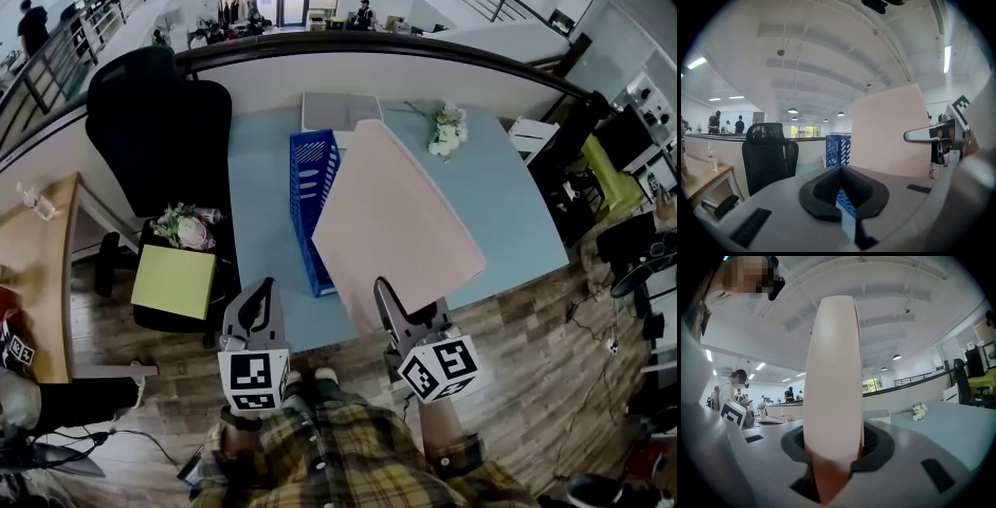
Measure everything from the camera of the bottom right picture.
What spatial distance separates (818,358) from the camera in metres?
0.063

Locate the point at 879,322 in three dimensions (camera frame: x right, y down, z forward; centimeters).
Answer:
(166.2, -240.2, 238.3)

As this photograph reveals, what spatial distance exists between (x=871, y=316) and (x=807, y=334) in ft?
8.483

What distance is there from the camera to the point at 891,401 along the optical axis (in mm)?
667

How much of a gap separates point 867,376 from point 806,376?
18.108ft

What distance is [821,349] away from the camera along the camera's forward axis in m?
0.064

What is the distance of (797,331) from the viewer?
2.322 meters

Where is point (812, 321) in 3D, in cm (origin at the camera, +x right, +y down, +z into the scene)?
(-87.1, -196.9, 201.7)

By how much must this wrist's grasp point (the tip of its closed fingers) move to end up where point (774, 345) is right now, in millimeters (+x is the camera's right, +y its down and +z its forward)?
(-1949, -1099, 1605)

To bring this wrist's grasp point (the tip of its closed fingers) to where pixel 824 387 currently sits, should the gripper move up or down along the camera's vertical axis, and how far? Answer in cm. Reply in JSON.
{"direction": "up", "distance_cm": 4.7}

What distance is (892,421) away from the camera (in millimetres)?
509

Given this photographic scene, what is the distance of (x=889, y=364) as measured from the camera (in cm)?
465.3

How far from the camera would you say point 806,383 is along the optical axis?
0.061 metres

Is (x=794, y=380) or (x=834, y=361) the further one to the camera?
(x=794, y=380)

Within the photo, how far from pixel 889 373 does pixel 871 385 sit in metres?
1.610

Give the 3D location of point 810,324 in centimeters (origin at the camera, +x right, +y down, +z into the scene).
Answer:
(-93.5, -180.3, 201.4)

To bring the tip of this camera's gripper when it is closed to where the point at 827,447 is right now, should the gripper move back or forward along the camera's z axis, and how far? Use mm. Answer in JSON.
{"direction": "back", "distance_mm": 54}

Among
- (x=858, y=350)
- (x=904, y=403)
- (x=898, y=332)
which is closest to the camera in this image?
(x=858, y=350)

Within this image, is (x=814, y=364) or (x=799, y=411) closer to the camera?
(x=814, y=364)

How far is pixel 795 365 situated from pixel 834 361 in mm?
3036

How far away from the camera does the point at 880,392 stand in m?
0.723

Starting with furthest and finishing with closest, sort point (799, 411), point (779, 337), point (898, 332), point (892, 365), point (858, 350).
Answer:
1. point (892, 365)
2. point (898, 332)
3. point (779, 337)
4. point (799, 411)
5. point (858, 350)

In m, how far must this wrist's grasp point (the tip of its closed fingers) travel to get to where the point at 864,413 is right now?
0.705

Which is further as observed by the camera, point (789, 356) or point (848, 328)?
point (789, 356)

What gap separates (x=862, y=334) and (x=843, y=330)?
3848 mm

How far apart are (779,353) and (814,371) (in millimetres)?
2755

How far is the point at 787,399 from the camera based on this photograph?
10.057 feet
